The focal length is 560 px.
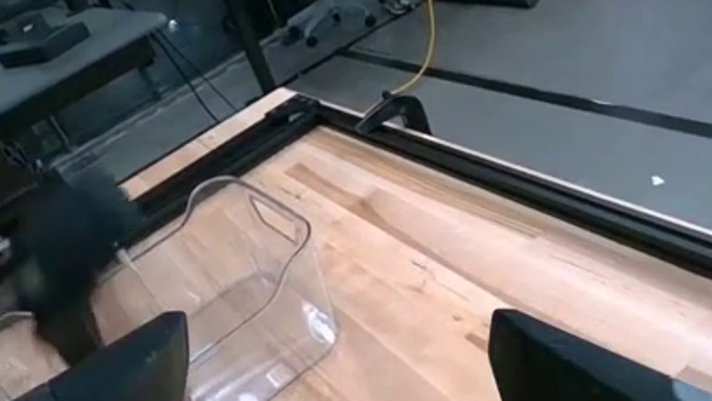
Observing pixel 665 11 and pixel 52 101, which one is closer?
pixel 52 101

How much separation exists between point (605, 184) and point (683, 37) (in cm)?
101.7

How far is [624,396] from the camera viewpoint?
0.072m

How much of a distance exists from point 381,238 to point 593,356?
456mm

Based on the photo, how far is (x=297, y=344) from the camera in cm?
43.4

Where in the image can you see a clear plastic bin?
(230, 332)

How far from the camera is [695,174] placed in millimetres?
1813

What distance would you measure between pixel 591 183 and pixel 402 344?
5.423 ft

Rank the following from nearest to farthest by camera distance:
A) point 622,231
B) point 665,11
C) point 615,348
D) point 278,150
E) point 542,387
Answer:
point 542,387 < point 615,348 < point 622,231 < point 278,150 < point 665,11

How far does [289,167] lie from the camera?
0.705m

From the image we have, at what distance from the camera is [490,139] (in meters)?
2.283

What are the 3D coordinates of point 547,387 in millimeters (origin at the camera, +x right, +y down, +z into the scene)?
(29, 29, 88)

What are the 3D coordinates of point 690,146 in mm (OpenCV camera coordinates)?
(1050, -166, 1923)

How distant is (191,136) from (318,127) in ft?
8.193

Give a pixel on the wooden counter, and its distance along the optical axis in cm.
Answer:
(473, 254), 48.9 cm

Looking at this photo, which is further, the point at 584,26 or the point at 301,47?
the point at 301,47

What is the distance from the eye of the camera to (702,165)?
1.832 m

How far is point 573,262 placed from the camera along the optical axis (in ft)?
1.480

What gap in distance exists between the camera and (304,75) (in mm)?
3431
